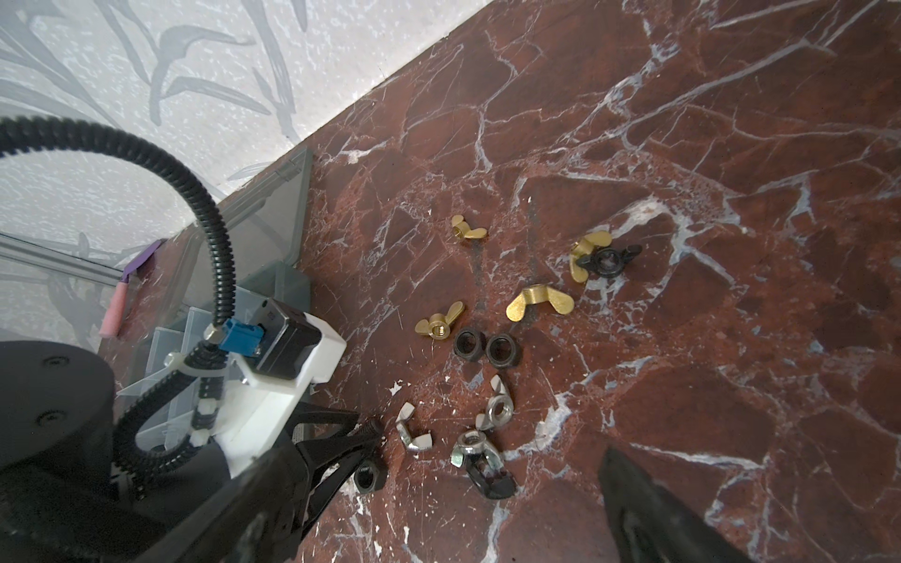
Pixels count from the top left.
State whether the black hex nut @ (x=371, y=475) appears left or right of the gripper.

left

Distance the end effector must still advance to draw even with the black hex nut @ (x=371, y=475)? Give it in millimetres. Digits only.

106

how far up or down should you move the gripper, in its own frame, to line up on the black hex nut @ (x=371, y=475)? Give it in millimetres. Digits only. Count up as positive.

-162

